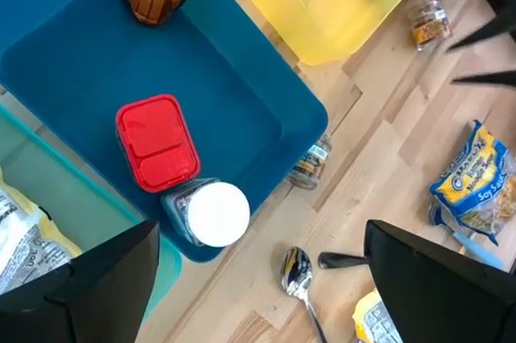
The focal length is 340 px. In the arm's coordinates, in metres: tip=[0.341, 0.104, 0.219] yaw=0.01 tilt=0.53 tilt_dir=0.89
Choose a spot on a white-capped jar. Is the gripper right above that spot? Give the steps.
White-capped jar: pixel (205, 205)
Where the gripper would land: (184, 211)
Gap right in the picture ≈ 0.012 m
Gap up in the picture ≈ 0.004 m
Picture right, in the arm's axes = (cos(yaw), sin(yaw)) = (cos(0.01), sin(0.01)) = (1.000, 0.010)
Picture up, in the arm's axes = (-sin(yaw), cos(yaw)) = (-0.010, 1.000)
Move = gap right × picture right + gap up × picture up = 0.012 × (1.000, 0.010) + 0.004 × (-0.010, 1.000) = (0.012, 0.004) m
New position = tip + move = (0.341, 0.104) + (0.012, 0.004) = (0.353, 0.108) m
Distance to move = √(0.012² + 0.004²) = 0.013 m
Lined up (within 0.02 m)? 0.013 < 0.02, so yes
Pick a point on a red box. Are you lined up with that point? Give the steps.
Red box: pixel (151, 128)
Where the gripper would land: (184, 211)
Gap right in the picture ≈ -0.021 m
Gap up in the picture ≈ 0.059 m
Picture right, in the arm's axes = (cos(yaw), sin(yaw)) = (cos(0.01), sin(0.01)) = (1.000, 0.010)
Picture up, in the arm's axes = (-sin(yaw), cos(yaw)) = (-0.010, 1.000)
Move = gap right × picture right + gap up × picture up = -0.021 × (1.000, 0.010) + 0.059 × (-0.010, 1.000) = (-0.022, 0.059) m
New position = tip + move = (0.341, 0.104) + (-0.022, 0.059) = (0.319, 0.163) m
Distance to move = √((-0.022)² + 0.059²) = 0.063 m
Lined up (within 0.02 m)? 0.063 ≥ 0.02, so no
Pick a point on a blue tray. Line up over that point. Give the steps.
Blue tray: pixel (54, 35)
Where the gripper would land: (184, 211)
Gap right in the picture ≈ -0.098 m
Gap up in the picture ≈ 0.153 m
Picture right, in the arm's axes = (cos(yaw), sin(yaw)) = (cos(0.01), sin(0.01)) = (1.000, 0.010)
Picture up, in the arm's axes = (-sin(yaw), cos(yaw)) = (-0.010, 1.000)
Move = gap right × picture right + gap up × picture up = -0.098 × (1.000, 0.010) + 0.153 × (-0.010, 1.000) = (-0.100, 0.152) m
New position = tip + move = (0.341, 0.104) + (-0.100, 0.152) = (0.241, 0.256) m
Distance to move = √((-0.100)² + 0.152²) = 0.182 m
Already lined up (within 0.02 m)? 0.182 ≥ 0.02, so no
